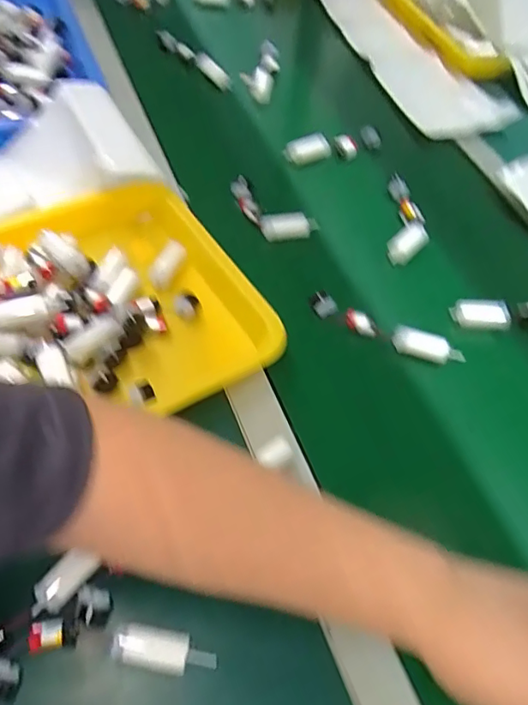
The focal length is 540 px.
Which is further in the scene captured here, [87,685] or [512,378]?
[512,378]

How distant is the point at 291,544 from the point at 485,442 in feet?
1.154

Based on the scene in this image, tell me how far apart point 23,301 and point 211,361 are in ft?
0.545

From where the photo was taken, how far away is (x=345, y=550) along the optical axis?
307 mm

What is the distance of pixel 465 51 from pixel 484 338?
574mm

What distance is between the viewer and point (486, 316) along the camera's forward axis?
560mm

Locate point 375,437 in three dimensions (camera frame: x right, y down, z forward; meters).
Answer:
(0.121, 0.093, 0.582)

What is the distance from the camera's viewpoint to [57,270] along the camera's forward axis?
19.62 inches

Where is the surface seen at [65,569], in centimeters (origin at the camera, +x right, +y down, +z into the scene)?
(-13.4, 14.6, 36.2)

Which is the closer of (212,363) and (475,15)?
(212,363)

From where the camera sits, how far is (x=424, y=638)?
0.309m

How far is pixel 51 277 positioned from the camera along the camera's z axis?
501 millimetres

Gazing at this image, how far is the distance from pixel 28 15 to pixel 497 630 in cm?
90.8

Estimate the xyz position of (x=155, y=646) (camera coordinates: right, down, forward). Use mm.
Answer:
(-70, 188, 344)

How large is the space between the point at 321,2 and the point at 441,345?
0.783 meters

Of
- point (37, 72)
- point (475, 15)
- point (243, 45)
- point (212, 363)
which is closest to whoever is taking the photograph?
point (212, 363)

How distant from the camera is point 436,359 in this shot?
52.1 cm

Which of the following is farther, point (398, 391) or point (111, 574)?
point (398, 391)

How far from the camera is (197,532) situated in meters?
0.298

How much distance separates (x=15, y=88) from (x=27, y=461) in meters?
0.616

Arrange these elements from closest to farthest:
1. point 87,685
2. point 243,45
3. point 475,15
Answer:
point 87,685 → point 475,15 → point 243,45

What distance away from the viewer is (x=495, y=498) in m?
0.571

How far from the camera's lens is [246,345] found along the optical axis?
0.462 m
